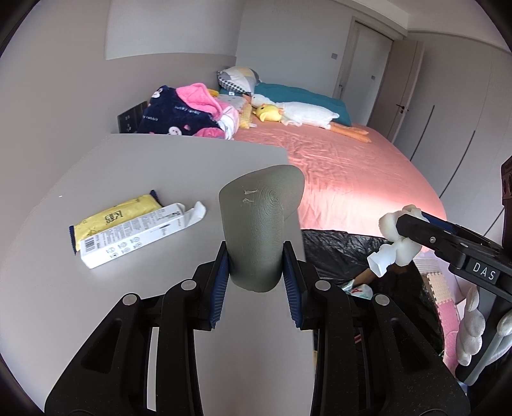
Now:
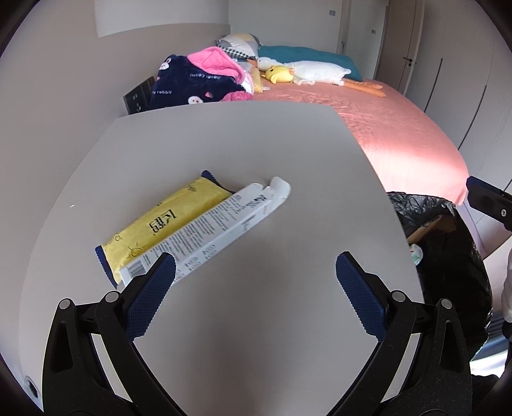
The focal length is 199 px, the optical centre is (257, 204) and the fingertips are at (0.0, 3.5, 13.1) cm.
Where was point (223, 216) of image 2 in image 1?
[149, 220]
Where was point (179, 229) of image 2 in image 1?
[121, 223]
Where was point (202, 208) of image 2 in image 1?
[140, 214]
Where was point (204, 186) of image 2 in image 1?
[146, 200]
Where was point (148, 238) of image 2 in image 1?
[102, 225]
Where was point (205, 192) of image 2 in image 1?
[146, 204]
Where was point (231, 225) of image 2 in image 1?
[151, 226]
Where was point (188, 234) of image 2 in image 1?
[125, 227]
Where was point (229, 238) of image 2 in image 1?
[151, 236]
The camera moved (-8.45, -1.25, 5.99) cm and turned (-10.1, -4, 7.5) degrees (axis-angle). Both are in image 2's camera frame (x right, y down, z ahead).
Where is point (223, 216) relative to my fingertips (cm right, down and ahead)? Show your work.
Match in image 1: (149, 220)
Lens distortion: too large to triangulate
Depth ≈ 15.8 cm
Right of the camera = (x − centre x) × depth ÷ focal length = (223 − 257) × 15.8 ÷ 199 = -2.7 cm
Down from the camera = (y − centre y) × depth ÷ focal length = (216 − 204) × 15.8 ÷ 199 = 1.0 cm
From the fingertips = (right, down, depth) − fingertips = (-2.7, 1.0, 15.8) − (0.0, 3.5, 13.1) = (-2.7, -2.5, 2.7) cm
Would closing now pinch that exact spot? no
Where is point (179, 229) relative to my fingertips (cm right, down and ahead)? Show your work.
Match in image 1: (121, 223)
Lens distortion: too large to triangulate
Depth ≈ 14.9 cm
Right of the camera ≈ -6.3 cm
Down from the camera ≈ 2.0 cm
From the fingertips = (right, down, depth) − fingertips = (-6.3, 2.0, 14.9) − (0.0, 3.5, 13.1) = (-6.3, -1.5, 1.8) cm
Would closing now pinch that exact spot? no
